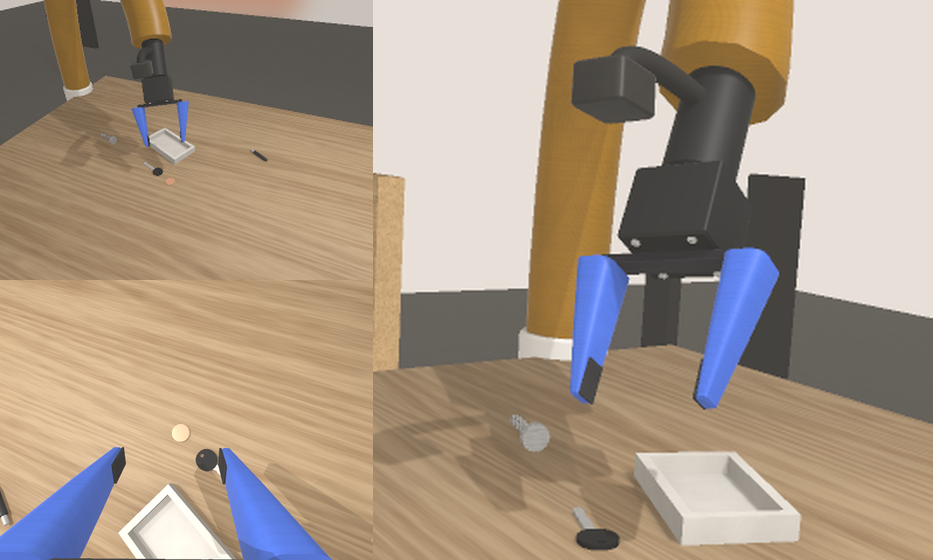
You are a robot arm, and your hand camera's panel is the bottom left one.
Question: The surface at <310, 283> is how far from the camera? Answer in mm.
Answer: It's about 242 mm away.

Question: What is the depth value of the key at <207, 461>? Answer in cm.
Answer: It's 21.2 cm away.

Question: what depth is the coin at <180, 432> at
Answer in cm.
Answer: It's 22.3 cm away.

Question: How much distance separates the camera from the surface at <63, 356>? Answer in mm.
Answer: It's about 272 mm away.

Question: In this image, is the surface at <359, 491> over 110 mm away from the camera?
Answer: yes

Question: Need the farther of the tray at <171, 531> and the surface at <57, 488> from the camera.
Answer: The farther one is the surface at <57, 488>.

